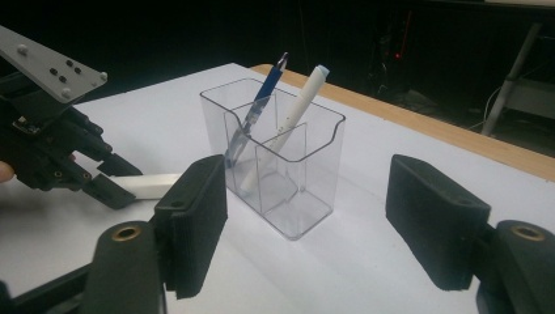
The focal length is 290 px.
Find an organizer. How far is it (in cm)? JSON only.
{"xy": [282, 181], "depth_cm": 21.9}
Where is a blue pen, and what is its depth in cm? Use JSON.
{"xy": [240, 139], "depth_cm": 24.0}
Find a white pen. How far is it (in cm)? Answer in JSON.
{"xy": [317, 80], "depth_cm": 23.0}
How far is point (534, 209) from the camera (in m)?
0.275
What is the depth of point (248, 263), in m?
0.232
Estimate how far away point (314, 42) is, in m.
1.653
